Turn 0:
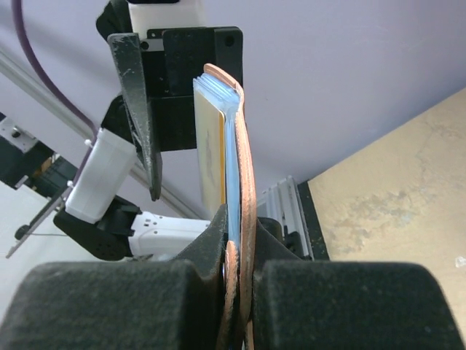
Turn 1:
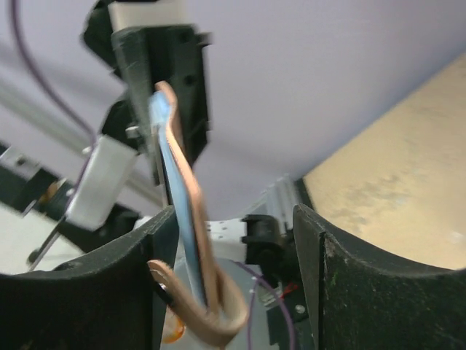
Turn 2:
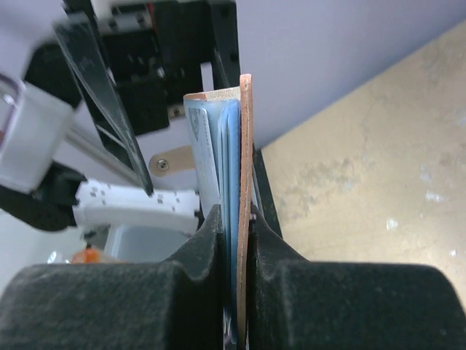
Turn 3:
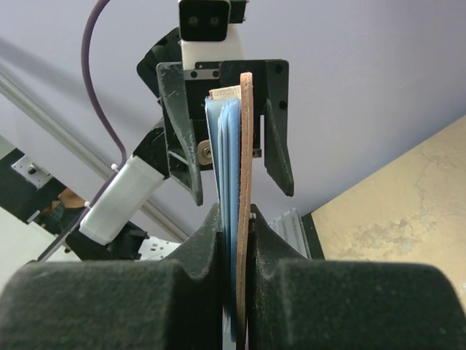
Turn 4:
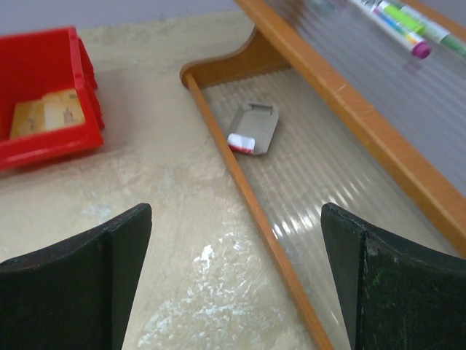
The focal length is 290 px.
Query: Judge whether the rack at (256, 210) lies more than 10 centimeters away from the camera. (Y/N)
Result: Y
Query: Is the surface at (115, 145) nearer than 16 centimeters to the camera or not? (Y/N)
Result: N
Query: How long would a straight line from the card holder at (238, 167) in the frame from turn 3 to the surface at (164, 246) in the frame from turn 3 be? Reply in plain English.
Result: Straight-line distance, the card holder at (238, 167) in the frame from turn 3 to the surface at (164, 246) in the frame from turn 3: 41.5 centimeters.
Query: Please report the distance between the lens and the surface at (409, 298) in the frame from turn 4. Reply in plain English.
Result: The distance from the camera to the surface at (409, 298) in the frame from turn 4 is 7.3 centimeters.
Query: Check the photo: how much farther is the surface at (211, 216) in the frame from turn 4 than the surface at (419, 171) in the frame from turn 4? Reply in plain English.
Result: The depth of the surface at (211, 216) in the frame from turn 4 minus the depth of the surface at (419, 171) in the frame from turn 4 comes out to 15.9 centimeters.
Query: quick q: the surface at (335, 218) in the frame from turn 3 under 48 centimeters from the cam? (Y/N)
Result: N
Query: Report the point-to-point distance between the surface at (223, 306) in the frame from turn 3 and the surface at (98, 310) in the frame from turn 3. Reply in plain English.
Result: The 3D distance between the surface at (223, 306) in the frame from turn 3 and the surface at (98, 310) in the frame from turn 3 comes to 7.7 centimeters.
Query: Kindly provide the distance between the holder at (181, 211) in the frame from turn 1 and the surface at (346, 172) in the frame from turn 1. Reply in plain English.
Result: The direct distance between the holder at (181, 211) in the frame from turn 1 and the surface at (346, 172) in the frame from turn 1 works out to 58.2 centimeters.
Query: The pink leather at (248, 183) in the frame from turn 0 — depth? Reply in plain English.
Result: The pink leather at (248, 183) in the frame from turn 0 appears at a camera distance of 8.8 centimeters.
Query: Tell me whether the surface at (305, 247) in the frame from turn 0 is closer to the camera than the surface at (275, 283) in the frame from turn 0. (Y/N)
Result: N
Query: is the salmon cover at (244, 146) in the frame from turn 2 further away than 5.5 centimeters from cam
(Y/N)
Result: Y
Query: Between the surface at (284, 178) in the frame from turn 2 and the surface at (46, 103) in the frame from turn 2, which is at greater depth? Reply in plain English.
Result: Measured from the camera, the farther of the surface at (284, 178) in the frame from turn 2 and the surface at (46, 103) in the frame from turn 2 is the surface at (284, 178) in the frame from turn 2.
